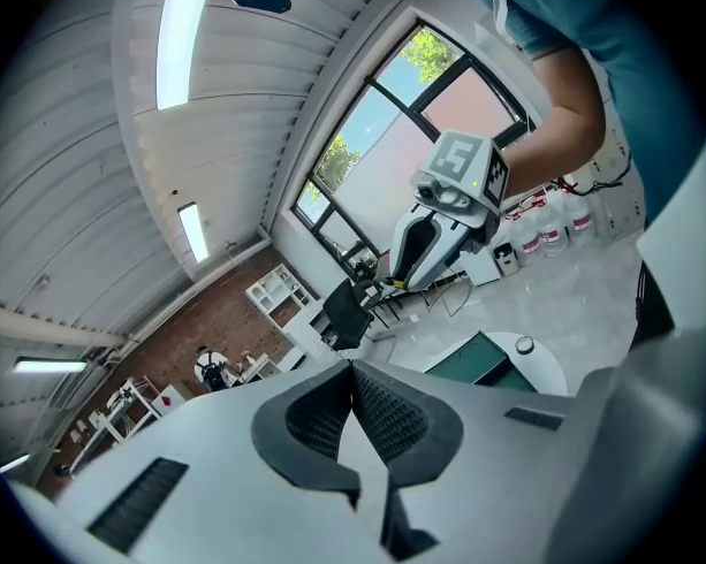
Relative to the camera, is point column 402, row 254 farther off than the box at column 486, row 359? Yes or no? No.
